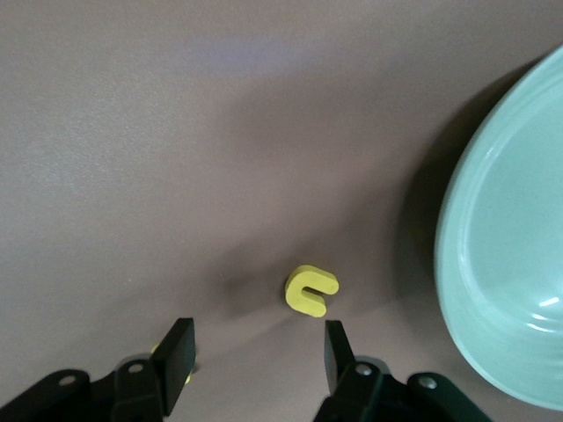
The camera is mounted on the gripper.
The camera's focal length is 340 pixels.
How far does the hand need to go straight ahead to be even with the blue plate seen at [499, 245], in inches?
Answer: Approximately 0.5 inches.
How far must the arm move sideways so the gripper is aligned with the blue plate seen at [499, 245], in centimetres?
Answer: Right: 12.0 centimetres.
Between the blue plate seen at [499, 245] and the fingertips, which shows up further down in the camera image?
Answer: The fingertips.
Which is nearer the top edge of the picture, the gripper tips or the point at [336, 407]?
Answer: The gripper tips.
